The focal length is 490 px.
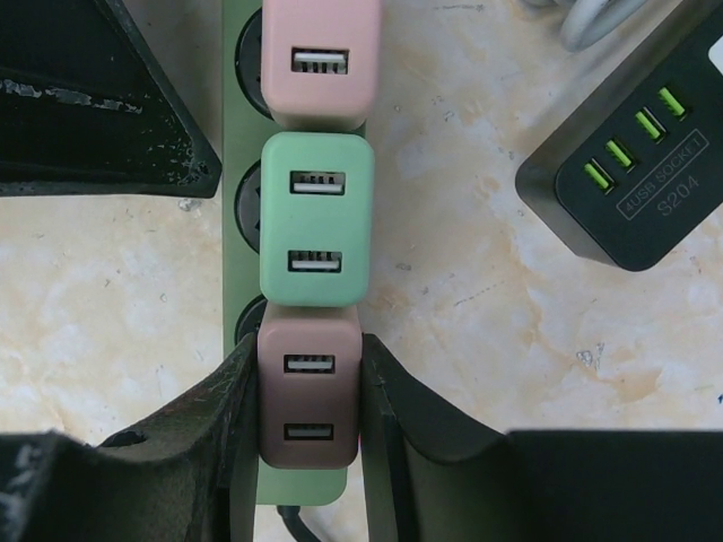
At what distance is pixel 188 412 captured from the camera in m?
0.083

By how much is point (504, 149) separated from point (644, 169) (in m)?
0.047

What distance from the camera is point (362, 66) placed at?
10.4cm

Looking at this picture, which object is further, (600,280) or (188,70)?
(600,280)

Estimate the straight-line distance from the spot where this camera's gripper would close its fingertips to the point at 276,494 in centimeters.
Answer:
6.6

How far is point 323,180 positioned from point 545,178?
0.090 meters

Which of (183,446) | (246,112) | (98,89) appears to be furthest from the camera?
(246,112)

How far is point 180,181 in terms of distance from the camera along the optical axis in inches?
5.65

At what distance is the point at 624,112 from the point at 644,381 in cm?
11.6

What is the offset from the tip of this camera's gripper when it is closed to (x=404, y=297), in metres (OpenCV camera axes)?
(0.031, -0.011, 0.049)

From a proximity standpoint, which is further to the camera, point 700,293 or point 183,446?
point 700,293

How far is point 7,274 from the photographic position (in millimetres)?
182

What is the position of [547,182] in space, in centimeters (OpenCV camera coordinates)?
(6.1, -2.9, 16.6)

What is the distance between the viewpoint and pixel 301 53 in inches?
4.05

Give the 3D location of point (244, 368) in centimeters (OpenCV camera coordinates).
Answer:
(-2.7, 2.2, 10.9)

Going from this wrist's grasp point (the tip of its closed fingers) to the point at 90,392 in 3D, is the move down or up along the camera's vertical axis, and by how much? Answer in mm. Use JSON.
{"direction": "down", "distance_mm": 29}

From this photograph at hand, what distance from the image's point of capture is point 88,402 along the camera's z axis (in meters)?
0.196

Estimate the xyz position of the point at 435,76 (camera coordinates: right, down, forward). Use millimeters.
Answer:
(27, -71, 180)

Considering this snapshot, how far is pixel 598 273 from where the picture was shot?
7.90 inches

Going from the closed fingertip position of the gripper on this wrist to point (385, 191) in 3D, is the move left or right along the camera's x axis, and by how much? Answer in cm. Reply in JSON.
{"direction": "right", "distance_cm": 2.3}

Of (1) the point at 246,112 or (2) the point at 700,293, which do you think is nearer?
(1) the point at 246,112

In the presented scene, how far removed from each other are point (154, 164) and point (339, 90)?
0.207 feet

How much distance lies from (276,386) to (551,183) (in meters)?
0.110

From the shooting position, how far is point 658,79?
0.518 ft

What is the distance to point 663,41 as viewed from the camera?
0.551ft

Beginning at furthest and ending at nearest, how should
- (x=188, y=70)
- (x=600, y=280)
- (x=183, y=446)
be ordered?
(x=600, y=280)
(x=188, y=70)
(x=183, y=446)

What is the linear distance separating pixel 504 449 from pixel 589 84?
184 millimetres
